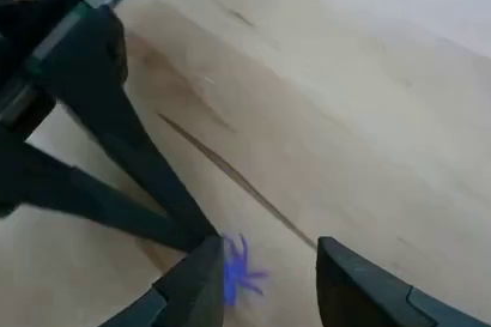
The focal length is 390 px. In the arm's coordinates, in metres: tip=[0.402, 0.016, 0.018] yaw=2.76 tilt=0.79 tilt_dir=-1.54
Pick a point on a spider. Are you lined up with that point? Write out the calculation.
Spider: at (241, 274)
Going straight down, the gripper lands at: (300, 271)
Offset right in the picture ≈ -0.021 m
Offset up in the picture ≈ 0.000 m
Picture right, in the arm's axes = (cos(yaw), sin(yaw)) = (cos(2.76), sin(2.76)) = (-0.928, 0.372)
Picture up, in the arm's axes = (-sin(yaw), cos(yaw)) = (-0.372, -0.928)
Move = offset right × picture right + offset up × picture up = -0.021 × (-0.928, 0.372) + 0.000 × (-0.372, -0.928) = (0.019, -0.008) m
New position = tip + move = (0.402, 0.016) + (0.019, -0.008) = (0.421, 0.008) m
Length of the move = √(0.019² + (-0.008)²) = 0.021 m
Lined up (within 0.02 m)? 0.021 ≥ 0.02, so no
